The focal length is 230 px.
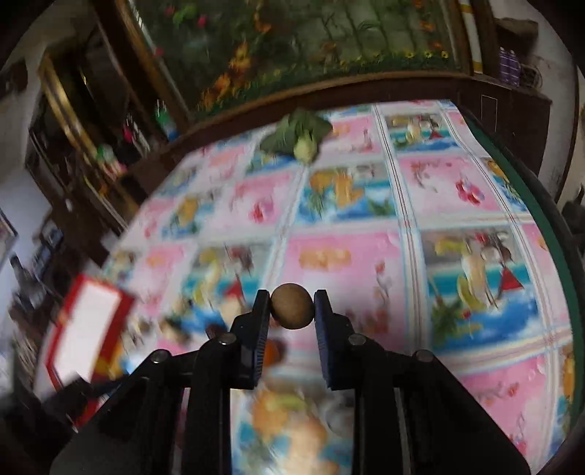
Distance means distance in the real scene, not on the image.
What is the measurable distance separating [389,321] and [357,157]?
0.892 feet

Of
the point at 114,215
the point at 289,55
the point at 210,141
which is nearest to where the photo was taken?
the point at 289,55

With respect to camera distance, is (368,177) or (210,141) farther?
(210,141)

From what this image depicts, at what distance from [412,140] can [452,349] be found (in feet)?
1.129

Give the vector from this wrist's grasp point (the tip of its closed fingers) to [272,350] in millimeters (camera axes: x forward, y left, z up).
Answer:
(37, 15, -52)

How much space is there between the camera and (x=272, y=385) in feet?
0.531

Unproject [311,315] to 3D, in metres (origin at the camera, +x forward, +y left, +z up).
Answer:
(0.116, -0.012, -0.040)

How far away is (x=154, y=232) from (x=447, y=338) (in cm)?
50.8

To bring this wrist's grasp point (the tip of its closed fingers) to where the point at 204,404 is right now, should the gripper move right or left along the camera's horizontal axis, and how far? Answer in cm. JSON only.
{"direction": "left", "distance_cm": 2.5}

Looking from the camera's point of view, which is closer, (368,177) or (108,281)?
(368,177)

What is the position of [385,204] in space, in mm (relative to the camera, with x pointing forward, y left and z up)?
(254, -116, 45)

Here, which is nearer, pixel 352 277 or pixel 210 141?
pixel 352 277

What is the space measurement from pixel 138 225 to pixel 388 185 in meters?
0.545

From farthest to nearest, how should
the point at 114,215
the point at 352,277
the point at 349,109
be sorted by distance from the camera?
the point at 114,215, the point at 349,109, the point at 352,277

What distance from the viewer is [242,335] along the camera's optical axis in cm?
8.3

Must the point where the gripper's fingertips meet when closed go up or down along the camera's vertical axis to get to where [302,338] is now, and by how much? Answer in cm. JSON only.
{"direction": "down", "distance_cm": 4.8}

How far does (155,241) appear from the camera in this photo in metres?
0.391

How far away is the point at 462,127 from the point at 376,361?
46.5 centimetres

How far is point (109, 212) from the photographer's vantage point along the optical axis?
5.492ft

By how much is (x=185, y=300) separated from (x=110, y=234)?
3663 millimetres

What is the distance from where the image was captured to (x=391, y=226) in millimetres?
229

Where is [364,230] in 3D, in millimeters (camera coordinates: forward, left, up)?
(239, -82, 12)

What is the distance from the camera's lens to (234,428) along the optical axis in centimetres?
14.0

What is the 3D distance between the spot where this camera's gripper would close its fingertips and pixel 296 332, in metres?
0.075

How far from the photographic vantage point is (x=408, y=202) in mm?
242

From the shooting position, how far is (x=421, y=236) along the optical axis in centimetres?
20.7

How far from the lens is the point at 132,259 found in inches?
15.15
